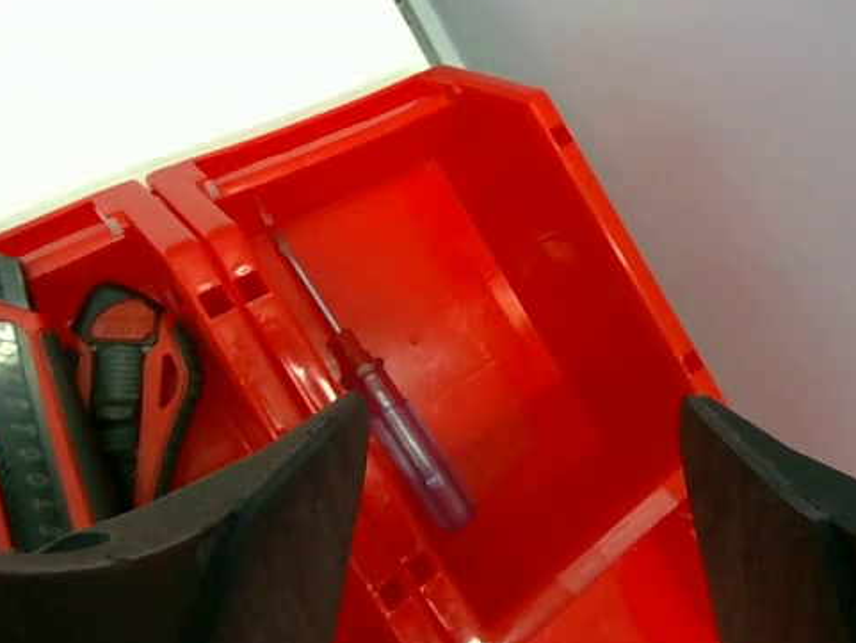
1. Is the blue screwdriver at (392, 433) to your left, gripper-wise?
Yes.
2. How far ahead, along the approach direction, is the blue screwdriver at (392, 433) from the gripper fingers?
Approximately 0.055m.
